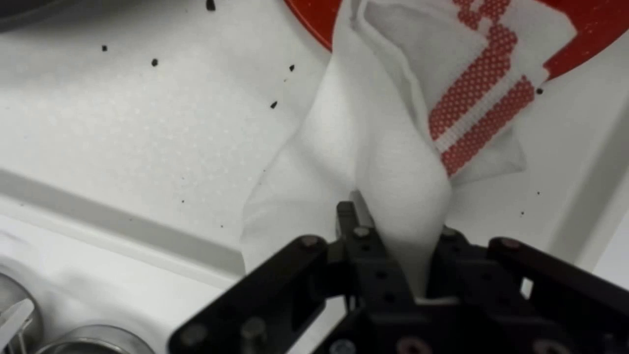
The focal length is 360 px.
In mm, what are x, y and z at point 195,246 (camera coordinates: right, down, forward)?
(-85, 48, 254)

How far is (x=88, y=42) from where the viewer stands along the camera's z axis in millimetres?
226

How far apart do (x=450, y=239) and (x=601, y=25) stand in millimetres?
192

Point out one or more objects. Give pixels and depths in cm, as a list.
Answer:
- red plate [602,36]: 21.9 cm

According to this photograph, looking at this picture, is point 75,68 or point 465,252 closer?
point 465,252

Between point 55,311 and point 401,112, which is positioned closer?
point 401,112

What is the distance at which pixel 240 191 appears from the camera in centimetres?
24.9

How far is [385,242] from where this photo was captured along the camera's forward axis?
13.1cm

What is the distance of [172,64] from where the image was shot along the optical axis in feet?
0.76

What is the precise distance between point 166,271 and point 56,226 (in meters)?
0.08

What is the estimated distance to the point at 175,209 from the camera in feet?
0.83

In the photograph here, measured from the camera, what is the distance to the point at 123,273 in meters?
0.27

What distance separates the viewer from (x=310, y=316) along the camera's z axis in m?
0.12

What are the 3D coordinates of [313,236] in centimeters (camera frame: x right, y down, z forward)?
(-0.1, 2.0, 12.1)

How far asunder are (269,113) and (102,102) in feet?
0.35

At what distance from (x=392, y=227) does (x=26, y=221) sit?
26.0cm

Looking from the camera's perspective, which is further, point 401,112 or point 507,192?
point 507,192

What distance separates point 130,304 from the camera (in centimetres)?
27.3
